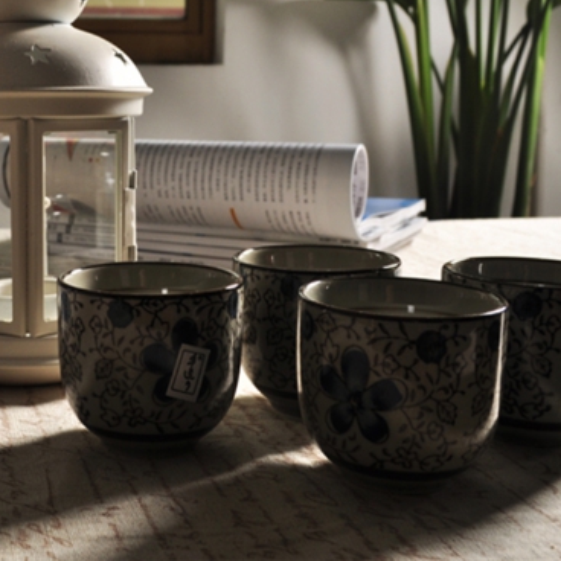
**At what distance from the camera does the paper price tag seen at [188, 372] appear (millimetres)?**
504 millimetres

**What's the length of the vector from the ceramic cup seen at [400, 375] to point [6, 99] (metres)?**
0.216 metres

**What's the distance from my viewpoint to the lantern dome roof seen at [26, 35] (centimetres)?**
58.8 centimetres

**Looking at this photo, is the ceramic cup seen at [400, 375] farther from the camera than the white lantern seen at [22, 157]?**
no

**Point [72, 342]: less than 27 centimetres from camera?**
no

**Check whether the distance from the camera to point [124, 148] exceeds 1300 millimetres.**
no

